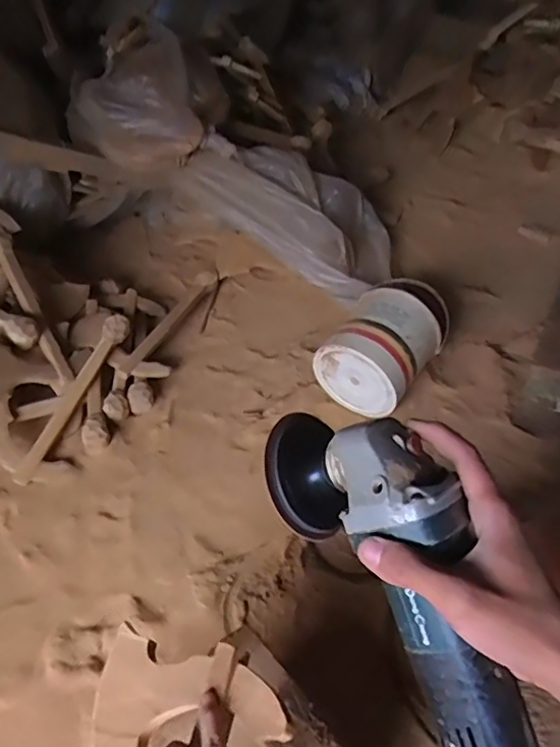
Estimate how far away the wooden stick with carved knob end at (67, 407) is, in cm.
113.8
